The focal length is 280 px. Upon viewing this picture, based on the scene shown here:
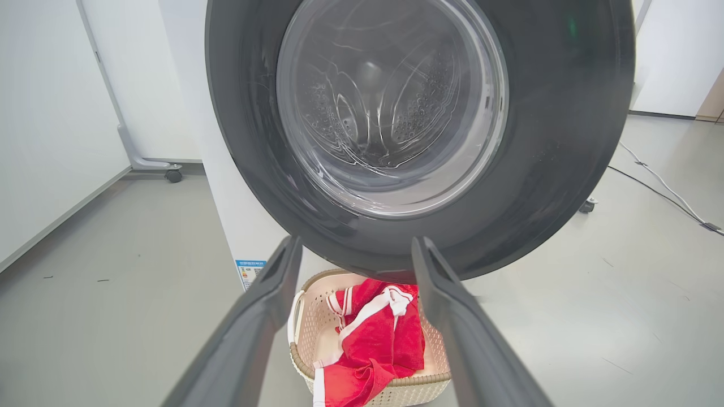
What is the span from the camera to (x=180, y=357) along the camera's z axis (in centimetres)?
53.9

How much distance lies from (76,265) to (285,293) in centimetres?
100.7

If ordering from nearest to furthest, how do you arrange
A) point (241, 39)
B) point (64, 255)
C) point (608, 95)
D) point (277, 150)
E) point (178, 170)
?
point (608, 95)
point (241, 39)
point (277, 150)
point (64, 255)
point (178, 170)

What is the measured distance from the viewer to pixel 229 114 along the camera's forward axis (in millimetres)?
382

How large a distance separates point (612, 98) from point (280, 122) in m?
0.39

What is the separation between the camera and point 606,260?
842mm

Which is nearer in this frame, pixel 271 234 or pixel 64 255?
pixel 271 234

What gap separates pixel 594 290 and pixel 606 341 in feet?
0.56

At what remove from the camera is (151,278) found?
707 mm

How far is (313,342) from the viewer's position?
535mm

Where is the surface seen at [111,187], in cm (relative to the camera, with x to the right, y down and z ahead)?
(-102.8, -13.3, 109.5)

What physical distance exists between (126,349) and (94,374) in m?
0.06

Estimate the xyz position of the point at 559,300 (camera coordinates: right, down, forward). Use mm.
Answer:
(507, 207, 704)

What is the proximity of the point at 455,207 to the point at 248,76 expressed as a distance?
329mm

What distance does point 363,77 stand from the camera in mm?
414

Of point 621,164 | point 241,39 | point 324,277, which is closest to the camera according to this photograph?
point 241,39

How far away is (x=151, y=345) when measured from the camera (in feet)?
1.83

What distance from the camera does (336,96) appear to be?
42.8 centimetres

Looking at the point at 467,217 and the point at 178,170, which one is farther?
the point at 178,170

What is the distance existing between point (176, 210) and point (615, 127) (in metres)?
1.15

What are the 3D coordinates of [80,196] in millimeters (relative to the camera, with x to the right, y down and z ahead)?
(-920, -79, 859)

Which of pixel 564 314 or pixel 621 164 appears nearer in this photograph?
pixel 564 314

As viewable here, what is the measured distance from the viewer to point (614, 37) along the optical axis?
0.20 meters
